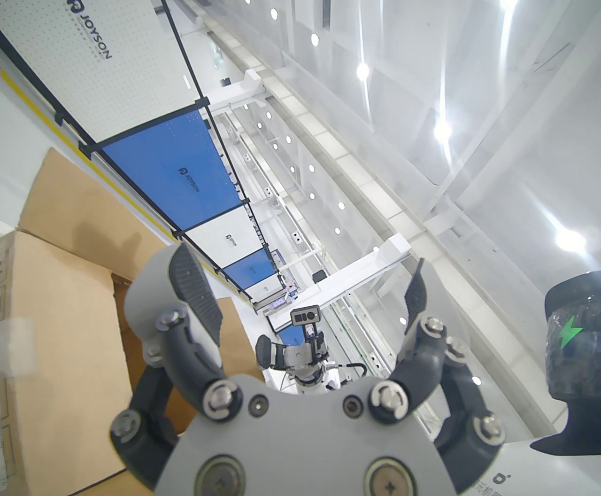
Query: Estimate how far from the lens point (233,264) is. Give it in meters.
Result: 4.301
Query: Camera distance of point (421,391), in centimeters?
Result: 6.1
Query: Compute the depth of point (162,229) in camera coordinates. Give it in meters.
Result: 2.761
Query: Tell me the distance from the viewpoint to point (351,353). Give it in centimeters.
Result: 715.1
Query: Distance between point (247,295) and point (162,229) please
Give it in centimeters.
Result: 331.5
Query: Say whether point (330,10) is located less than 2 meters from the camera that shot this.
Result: no
